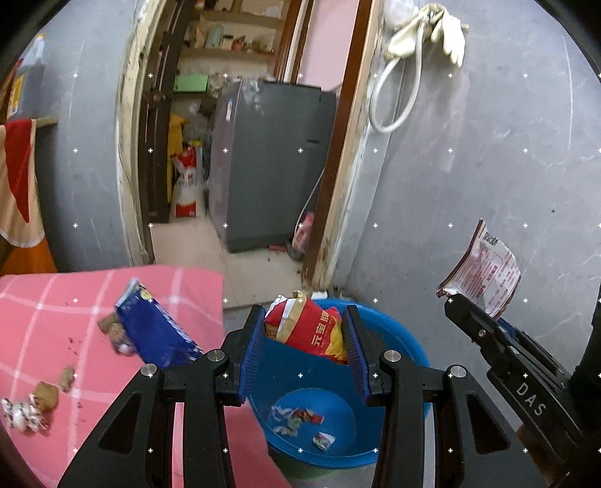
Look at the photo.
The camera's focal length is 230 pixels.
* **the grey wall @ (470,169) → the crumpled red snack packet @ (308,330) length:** 0.632m
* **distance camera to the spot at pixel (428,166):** 0.592m
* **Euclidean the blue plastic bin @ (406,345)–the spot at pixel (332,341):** 0.272m
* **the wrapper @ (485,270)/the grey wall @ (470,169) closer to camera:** the wrapper
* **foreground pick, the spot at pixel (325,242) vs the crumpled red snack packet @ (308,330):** the crumpled red snack packet @ (308,330)
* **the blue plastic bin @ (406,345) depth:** 0.311m
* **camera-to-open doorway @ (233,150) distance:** 0.868m
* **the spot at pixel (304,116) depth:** 0.928m
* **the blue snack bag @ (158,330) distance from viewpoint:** 0.148m
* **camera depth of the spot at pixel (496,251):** 0.109m
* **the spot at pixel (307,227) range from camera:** 1.163m
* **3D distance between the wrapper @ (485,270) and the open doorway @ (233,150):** 0.962m
